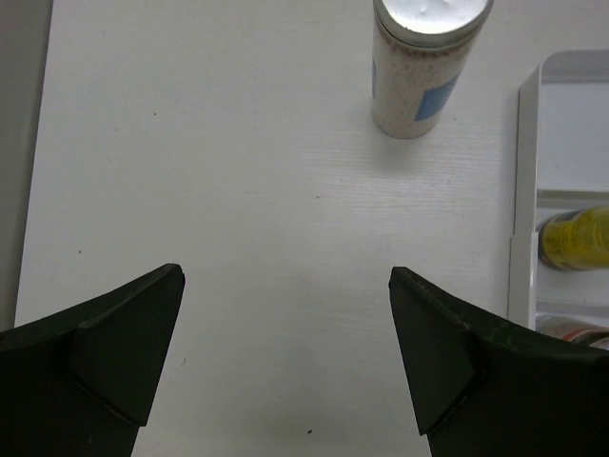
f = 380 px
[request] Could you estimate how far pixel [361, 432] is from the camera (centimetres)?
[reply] Approximately 30.6 cm.
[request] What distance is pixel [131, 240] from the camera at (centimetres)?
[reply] Approximately 36.1 cm.
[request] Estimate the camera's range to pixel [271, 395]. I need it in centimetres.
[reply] Approximately 32.2 cm.
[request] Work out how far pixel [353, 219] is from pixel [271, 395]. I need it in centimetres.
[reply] Approximately 16.8 cm.
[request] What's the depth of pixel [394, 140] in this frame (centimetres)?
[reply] Approximately 32.2 cm.
